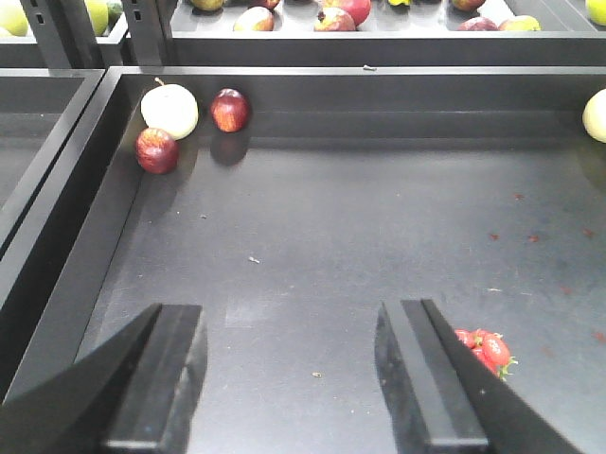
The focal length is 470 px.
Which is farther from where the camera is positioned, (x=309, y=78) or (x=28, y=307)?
(x=309, y=78)

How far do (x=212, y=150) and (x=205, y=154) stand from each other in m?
0.013

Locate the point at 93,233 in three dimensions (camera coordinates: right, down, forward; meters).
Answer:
(-0.234, 0.033, 0.550)

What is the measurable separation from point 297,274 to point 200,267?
0.117 metres

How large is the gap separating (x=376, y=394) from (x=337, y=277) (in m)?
0.140

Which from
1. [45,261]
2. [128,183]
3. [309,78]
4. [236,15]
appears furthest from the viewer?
[236,15]

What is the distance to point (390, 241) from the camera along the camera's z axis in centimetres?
58.6

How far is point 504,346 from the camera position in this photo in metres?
0.425

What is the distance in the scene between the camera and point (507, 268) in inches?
21.86

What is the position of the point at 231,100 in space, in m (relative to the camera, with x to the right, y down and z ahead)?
(-0.093, -0.160, 0.711)

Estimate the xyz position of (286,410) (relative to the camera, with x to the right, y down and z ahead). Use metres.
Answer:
(-0.006, 0.193, 0.438)

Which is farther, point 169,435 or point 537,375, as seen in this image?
point 537,375

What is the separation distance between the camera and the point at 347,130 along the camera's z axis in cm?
75.0

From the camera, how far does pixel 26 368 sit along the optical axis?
0.423 meters

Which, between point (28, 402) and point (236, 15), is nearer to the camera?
point (28, 402)

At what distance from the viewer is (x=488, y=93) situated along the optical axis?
2.508ft

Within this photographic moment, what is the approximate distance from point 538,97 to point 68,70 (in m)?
0.761

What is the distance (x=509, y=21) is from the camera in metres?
0.868

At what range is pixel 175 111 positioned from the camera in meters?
0.686

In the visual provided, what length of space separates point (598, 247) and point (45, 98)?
2.727 feet

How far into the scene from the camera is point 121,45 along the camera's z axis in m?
0.816

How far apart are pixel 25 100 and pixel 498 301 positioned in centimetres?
76.3

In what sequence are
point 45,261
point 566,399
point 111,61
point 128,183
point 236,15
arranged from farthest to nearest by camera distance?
point 236,15, point 111,61, point 128,183, point 45,261, point 566,399
